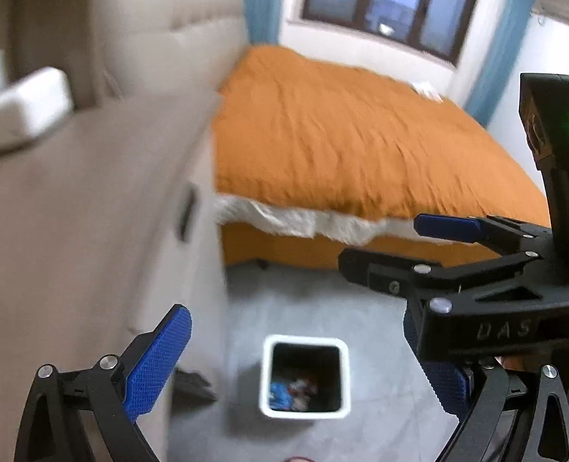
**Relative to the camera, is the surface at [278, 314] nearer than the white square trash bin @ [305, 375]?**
no

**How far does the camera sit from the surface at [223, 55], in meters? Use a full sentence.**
The camera is separated from the surface at [223, 55] by 1.040 meters.

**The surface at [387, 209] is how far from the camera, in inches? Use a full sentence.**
From where the picture was taken, the surface at [387, 209] is about 27.8 inches away.

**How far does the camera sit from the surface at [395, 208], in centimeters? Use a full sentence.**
The surface at [395, 208] sits 70.8 centimeters from the camera.

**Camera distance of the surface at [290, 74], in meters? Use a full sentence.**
The distance from the camera to the surface at [290, 74] is 1.265 meters.

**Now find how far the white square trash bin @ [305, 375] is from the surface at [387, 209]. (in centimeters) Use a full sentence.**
The distance of the surface at [387, 209] from the white square trash bin @ [305, 375] is about 58.1 centimeters.

